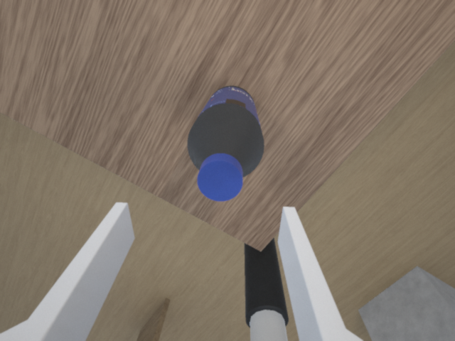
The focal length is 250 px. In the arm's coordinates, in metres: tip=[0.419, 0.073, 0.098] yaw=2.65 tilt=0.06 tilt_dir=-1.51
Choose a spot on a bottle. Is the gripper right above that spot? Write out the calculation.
Bottle: at (224, 139)
Going straight down, the gripper lands at: (215, 173)
Error right in the image: about 0.004 m
Error up in the image: about 0.012 m
Image right, in the arm's axes = (cos(yaw), sin(yaw)) = (cos(2.65), sin(2.65)) = (-0.882, 0.472)
Image up, in the arm's axes = (-sin(yaw), cos(yaw)) = (-0.472, -0.882)
Move = error right * image right + error up * image up = 0.004 * (-0.882, 0.472) + 0.012 * (-0.472, -0.882) = (-0.009, -0.009) m
Goal = tip + move = (0.419, 0.073) + (-0.009, -0.009) = (0.410, 0.064) m
Distance to move = sqrt((-0.009)^2 + (-0.009)^2) = 0.013 m
Lined up (within 0.02 m)? 0.013 < 0.02, so yes
